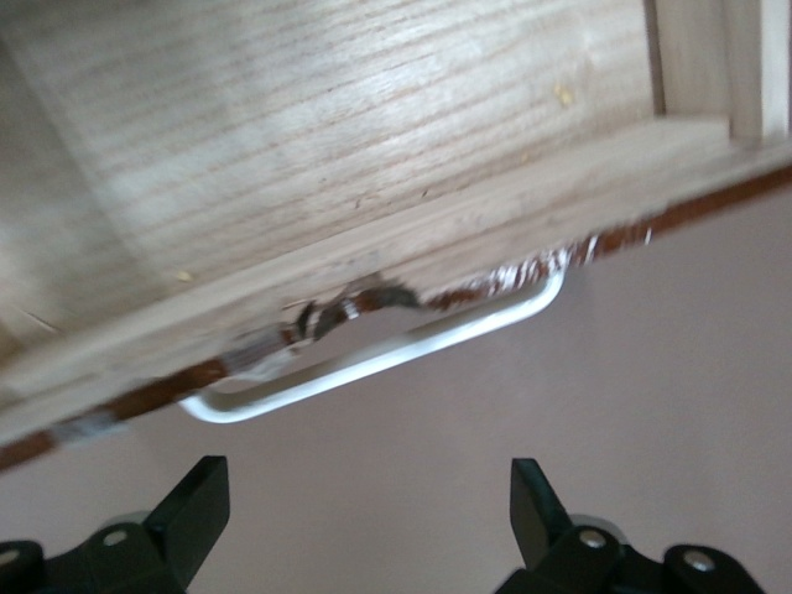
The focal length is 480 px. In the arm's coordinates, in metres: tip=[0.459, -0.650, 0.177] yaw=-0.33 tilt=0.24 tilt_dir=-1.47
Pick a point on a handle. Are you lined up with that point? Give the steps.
Handle: pixel (383, 360)
Spot straight below the gripper: (357, 311)
Offset right in the picture ≈ 0.010 m
Offset up in the picture ≈ 0.014 m, ignoring height (the point only appears below the landing spot because of the viewpoint)
Picture right, in the arm's axes = (cos(yaw), sin(yaw)) = (cos(-0.33), sin(-0.33)) = (0.946, -0.324)
Picture up, in the arm's axes = (-sin(yaw), cos(yaw)) = (0.324, 0.946)
Move = offset right × picture right + offset up × picture up = 0.010 × (0.946, -0.324) + 0.014 × (0.324, 0.946) = (0.014, 0.010) m
New position = tip + move = (0.459, -0.650) + (0.014, 0.010) = (0.473, -0.640) m
Length of the move = √(0.014² + 0.010²) = 0.017 m
Lined up (within 0.02 m)? 0.017 < 0.02, so yes
